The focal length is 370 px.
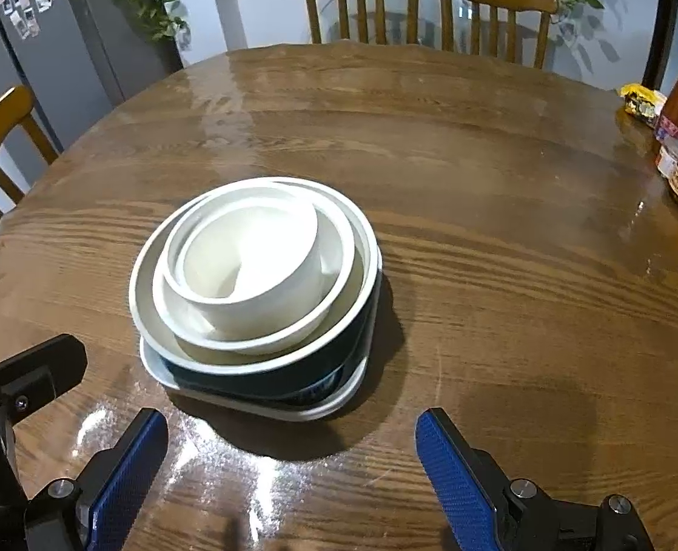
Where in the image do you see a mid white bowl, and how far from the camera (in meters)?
(339,286), 0.167 meters

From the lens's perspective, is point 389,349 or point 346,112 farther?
point 346,112

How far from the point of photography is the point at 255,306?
0.495ft

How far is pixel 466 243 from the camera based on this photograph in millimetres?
276

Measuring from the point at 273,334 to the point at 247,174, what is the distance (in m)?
0.23

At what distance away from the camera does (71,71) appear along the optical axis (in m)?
0.87

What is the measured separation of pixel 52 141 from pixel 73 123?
0.567 feet

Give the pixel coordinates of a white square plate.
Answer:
(327, 410)

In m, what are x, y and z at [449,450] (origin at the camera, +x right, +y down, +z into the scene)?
(0.032, 0.048, 0.093)

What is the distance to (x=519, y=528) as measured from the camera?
61 mm

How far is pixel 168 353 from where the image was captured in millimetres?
151

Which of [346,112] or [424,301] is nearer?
[424,301]

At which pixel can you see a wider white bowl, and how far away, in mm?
[142,292], 178 mm

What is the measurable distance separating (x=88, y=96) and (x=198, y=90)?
81.7 centimetres

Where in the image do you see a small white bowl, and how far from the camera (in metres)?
(248, 267), 0.192 metres

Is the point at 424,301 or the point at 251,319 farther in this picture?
the point at 424,301

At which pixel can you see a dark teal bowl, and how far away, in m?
(309,368), 0.165 m

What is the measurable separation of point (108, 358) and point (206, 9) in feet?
4.51

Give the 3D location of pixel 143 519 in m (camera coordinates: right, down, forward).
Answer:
(-0.107, 0.135, 0.155)

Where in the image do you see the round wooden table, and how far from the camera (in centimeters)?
[509,213], 29.7 centimeters

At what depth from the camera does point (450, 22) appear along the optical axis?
94.7cm

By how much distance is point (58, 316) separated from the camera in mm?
247

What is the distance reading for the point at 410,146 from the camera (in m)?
0.36
